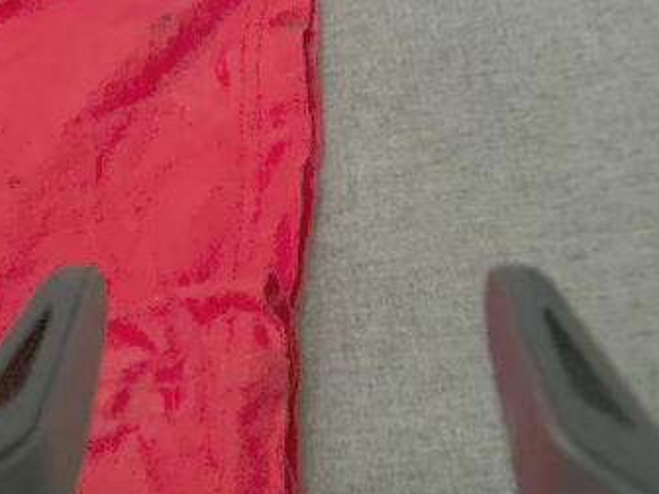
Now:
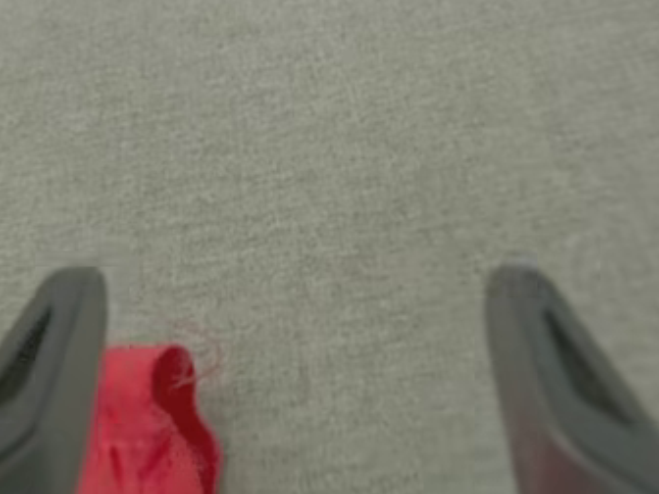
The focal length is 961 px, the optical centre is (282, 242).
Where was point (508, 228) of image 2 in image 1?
[541, 77]
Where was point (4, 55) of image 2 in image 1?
out of view
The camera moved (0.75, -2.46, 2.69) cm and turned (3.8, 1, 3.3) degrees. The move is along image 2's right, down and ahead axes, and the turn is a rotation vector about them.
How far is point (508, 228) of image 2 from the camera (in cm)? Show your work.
In image 1: (541, 77)
Lens distortion: small
Corrected for the turn = (541, 77) rotated by (-3.8, -1, -3.3) degrees = (513, 129)
Parallax in y = 129 − 228 = -99 px
Pixels from centre = 129 − 242 = -113 px
Depth = (focal length × move down − pixels from centre × move ahead) ÷ parallax = (961 × (-2.46) − (-113) × 2.69) ÷ (-99) = (-2364.06 − (-303.97)) ÷ (-99) = -2060.09 ÷ (-99) = 20.8 cm
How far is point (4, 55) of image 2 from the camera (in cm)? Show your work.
In image 1: out of view, so can't triangulate
Estimated depth ≈ 31.5 cm
